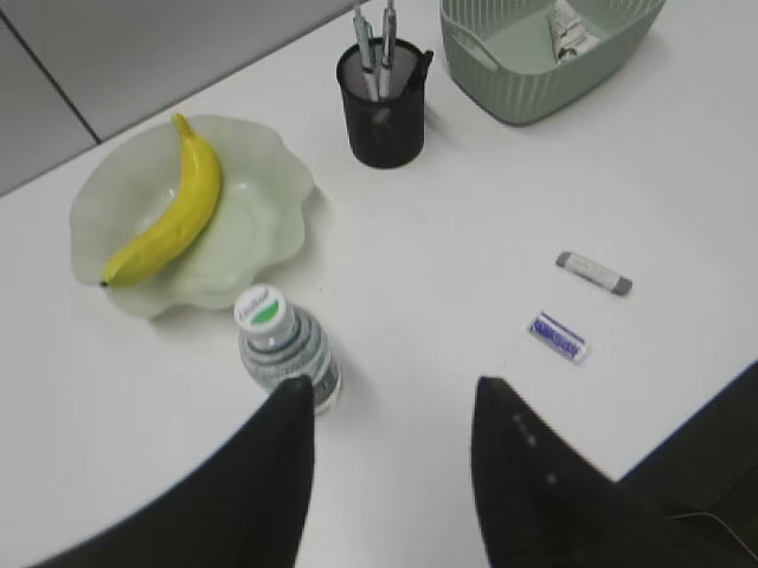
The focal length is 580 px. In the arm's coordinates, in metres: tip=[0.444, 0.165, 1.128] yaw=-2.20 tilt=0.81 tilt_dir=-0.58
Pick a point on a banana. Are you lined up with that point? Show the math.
Banana: pixel (172, 233)
Where the gripper would land if lowered straight down: (407, 511)
Error right in the image ≈ -0.206 m
Error up in the image ≈ 0.224 m
Image right, in the arm's axes = (cos(yaw), sin(yaw)) = (cos(-2.20), sin(-2.20)) = (-0.589, -0.808)
Image up, in the arm's axes = (-sin(yaw), cos(yaw)) = (0.808, -0.589)
Move = error right × image right + error up × image up = -0.206 × (-0.589, -0.808) + 0.224 × (0.808, -0.589) = (0.302, 0.035) m
New position = tip + move = (0.444, 0.165) + (0.302, 0.035) = (0.746, 0.200) m
Distance to move = √(0.302² + 0.035²) = 0.304 m
Lined up (within 0.02 m)? 0.304 ≥ 0.02, so no
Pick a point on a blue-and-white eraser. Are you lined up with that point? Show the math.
Blue-and-white eraser: pixel (553, 334)
Where the gripper would land if lowered straight down: (407, 511)
Error right in the image ≈ 0.123 m
Error up in the image ≈ 0.138 m
Image right, in the arm's axes = (cos(yaw), sin(yaw)) = (cos(-2.20), sin(-2.20)) = (-0.589, -0.808)
Image up, in the arm's axes = (-sin(yaw), cos(yaw)) = (0.808, -0.589)
Move = error right × image right + error up × image up = 0.123 × (-0.589, -0.808) + 0.138 × (0.808, -0.589) = (0.039, -0.181) m
New position = tip + move = (0.444, 0.165) + (0.039, -0.181) = (0.483, -0.016) m
Distance to move = √(0.039² + (-0.181)²) = 0.185 m
Lined up (within 0.02 m)? 0.185 ≥ 0.02, so no
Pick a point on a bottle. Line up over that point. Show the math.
Bottle: pixel (282, 340)
Where the gripper would land if lowered straight down: (407, 511)
Error right in the image ≈ -0.073 m
Error up in the image ≈ 0.089 m
Image right, in the arm's axes = (cos(yaw), sin(yaw)) = (cos(-2.20), sin(-2.20)) = (-0.589, -0.808)
Image up, in the arm's axes = (-sin(yaw), cos(yaw)) = (0.808, -0.589)
Move = error right × image right + error up × image up = -0.073 × (-0.589, -0.808) + 0.089 × (0.808, -0.589) = (0.115, 0.007) m
New position = tip + move = (0.444, 0.165) + (0.115, 0.007) = (0.559, 0.172) m
Distance to move = √(0.115² + 0.007²) = 0.115 m
Lined up before moving (within 0.02 m)? 0.115 ≥ 0.02, so no
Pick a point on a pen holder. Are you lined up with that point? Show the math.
Pen holder: pixel (385, 129)
Where the gripper would land if lowered straight down: (407, 511)
Error right in the image ≈ -0.017 m
Error up in the image ≈ 0.321 m
Image right, in the arm's axes = (cos(yaw), sin(yaw)) = (cos(-2.20), sin(-2.20)) = (-0.589, -0.808)
Image up, in the arm's axes = (-sin(yaw), cos(yaw)) = (0.808, -0.589)
Move = error right × image right + error up × image up = -0.017 × (-0.589, -0.808) + 0.321 × (0.808, -0.589) = (0.269, -0.175) m
New position = tip + move = (0.444, 0.165) + (0.269, -0.175) = (0.713, -0.010) m
Distance to move = √(0.269² + (-0.175)²) = 0.321 m
Lined up (within 0.02 m)? 0.321 ≥ 0.02, so no
